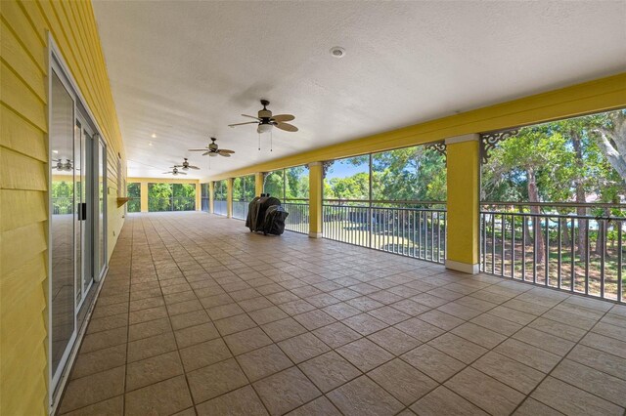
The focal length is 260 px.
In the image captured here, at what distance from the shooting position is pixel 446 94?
328cm

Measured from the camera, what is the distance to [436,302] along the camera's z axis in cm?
280

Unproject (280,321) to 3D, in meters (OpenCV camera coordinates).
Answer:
(-0.29, 1.02, 2.34)

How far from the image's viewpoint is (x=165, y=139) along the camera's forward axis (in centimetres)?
648

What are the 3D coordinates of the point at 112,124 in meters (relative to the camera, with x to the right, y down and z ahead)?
(-3.42, -1.43, 4.50)

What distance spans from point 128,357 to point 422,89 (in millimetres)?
3825

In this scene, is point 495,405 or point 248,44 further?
point 248,44

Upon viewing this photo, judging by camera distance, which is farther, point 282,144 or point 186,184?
point 186,184

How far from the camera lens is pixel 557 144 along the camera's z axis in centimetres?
468

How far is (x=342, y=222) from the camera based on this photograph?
21.3 ft

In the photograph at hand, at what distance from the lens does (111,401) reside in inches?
55.5

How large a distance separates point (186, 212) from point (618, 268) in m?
17.9

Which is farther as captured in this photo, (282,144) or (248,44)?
(282,144)

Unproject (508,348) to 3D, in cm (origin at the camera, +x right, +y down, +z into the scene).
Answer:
(147, 105, 197)

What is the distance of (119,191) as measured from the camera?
21.1 ft

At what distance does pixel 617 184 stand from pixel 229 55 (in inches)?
223

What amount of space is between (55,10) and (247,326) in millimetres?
2336

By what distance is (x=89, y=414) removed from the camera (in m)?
1.33

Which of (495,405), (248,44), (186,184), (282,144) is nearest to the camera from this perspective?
(495,405)

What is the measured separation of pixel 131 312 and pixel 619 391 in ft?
12.0

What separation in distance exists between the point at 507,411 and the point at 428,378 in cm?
39

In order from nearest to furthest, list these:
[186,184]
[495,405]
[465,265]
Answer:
[495,405]
[465,265]
[186,184]

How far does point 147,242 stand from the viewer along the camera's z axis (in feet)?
20.1
